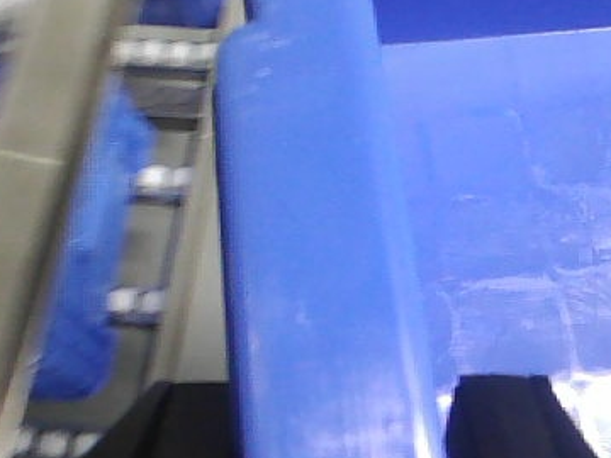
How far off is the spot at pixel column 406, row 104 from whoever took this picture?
The camera is 294 mm from the spot at pixel column 406, row 104.

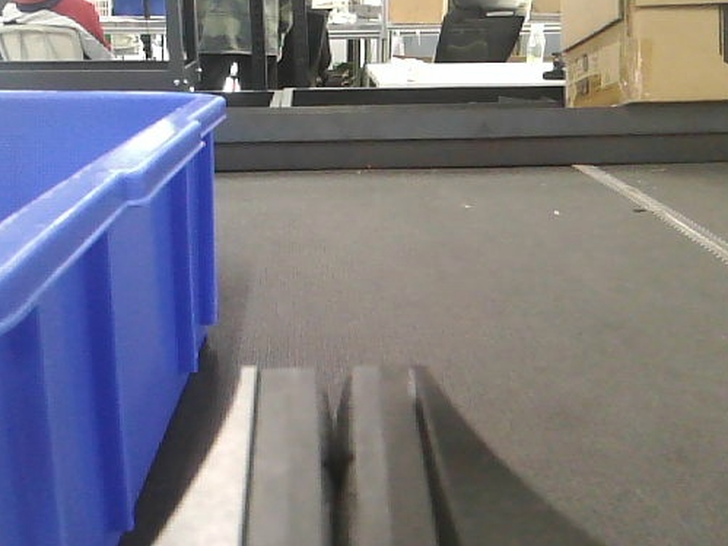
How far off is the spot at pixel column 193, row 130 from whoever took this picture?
The camera is 373 mm from the spot at pixel column 193, row 130.

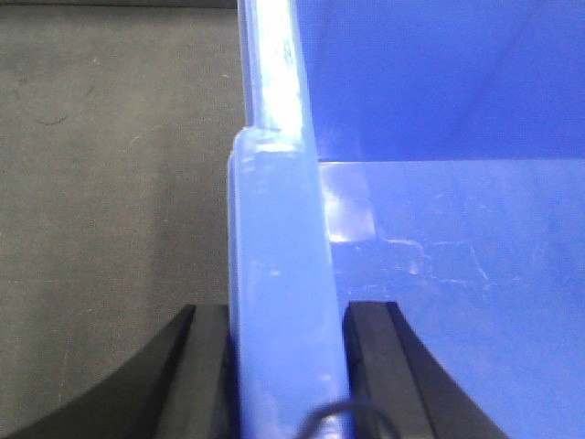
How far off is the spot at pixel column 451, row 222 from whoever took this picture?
The camera is 314 mm from the spot at pixel column 451, row 222.

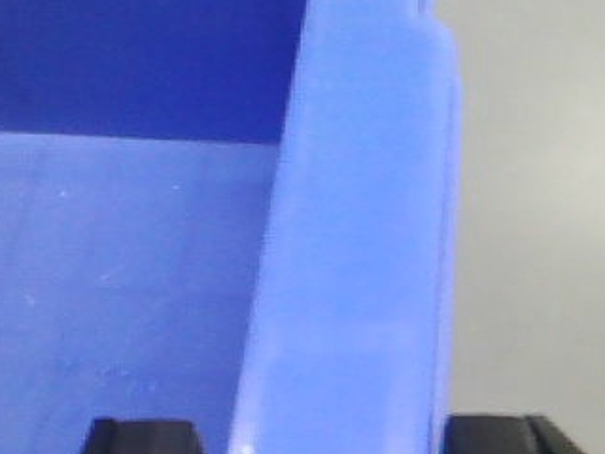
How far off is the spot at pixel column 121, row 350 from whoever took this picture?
The camera is 289 mm from the spot at pixel column 121, row 350.

